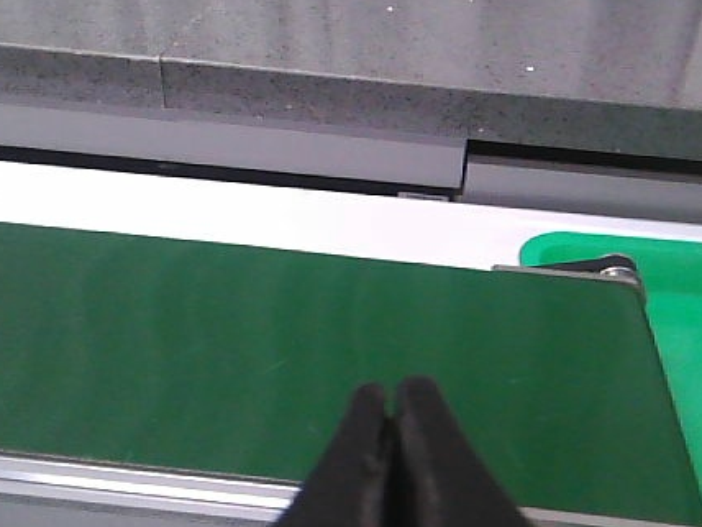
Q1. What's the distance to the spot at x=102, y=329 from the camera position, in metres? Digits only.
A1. 0.371

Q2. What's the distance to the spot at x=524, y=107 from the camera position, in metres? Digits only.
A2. 0.562

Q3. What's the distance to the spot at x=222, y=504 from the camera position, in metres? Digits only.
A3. 0.308

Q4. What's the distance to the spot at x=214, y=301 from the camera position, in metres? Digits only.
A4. 0.390

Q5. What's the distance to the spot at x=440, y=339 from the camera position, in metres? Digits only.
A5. 0.374

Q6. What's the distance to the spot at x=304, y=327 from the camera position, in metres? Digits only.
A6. 0.377

